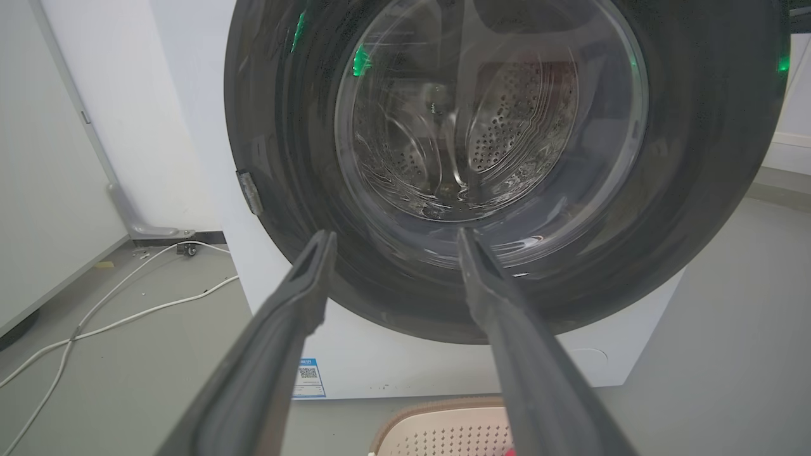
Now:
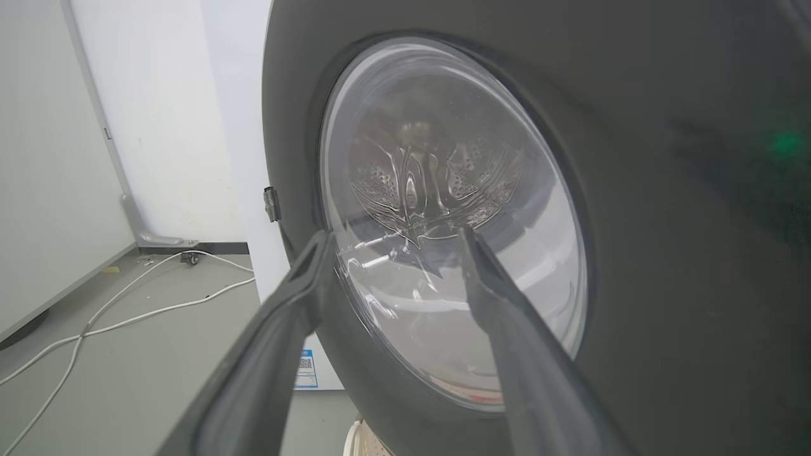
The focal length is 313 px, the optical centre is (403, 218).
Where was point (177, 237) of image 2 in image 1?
[171, 227]
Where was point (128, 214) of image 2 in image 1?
[117, 204]
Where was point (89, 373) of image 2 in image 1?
[79, 381]
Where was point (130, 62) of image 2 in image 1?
[100, 34]
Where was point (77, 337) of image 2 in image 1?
[67, 341]
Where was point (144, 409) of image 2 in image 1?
[136, 423]
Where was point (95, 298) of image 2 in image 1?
[88, 297]
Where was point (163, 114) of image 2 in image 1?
[142, 92]
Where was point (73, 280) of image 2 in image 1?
[61, 279]
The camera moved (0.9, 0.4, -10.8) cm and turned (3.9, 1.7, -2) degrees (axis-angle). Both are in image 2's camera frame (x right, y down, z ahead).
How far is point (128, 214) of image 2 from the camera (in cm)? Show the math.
Match in image 1: (117, 204)
Lens distortion: too large to triangulate
Depth ≈ 107.3 cm
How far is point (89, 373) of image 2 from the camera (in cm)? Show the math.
Match in image 1: (79, 381)
Lens distortion: too large to triangulate
Depth ≈ 69.7 cm
